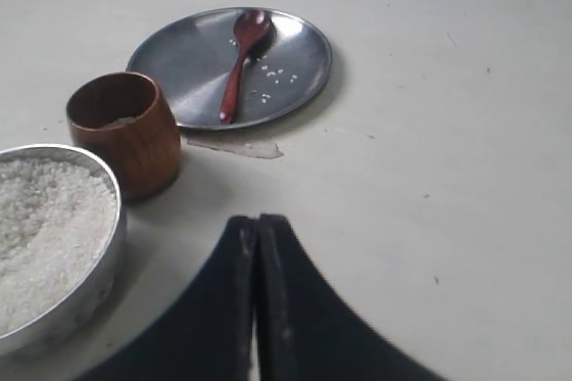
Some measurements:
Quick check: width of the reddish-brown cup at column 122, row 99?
6 centimetres
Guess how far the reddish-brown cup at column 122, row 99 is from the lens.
39 centimetres
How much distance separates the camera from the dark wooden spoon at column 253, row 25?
53 centimetres
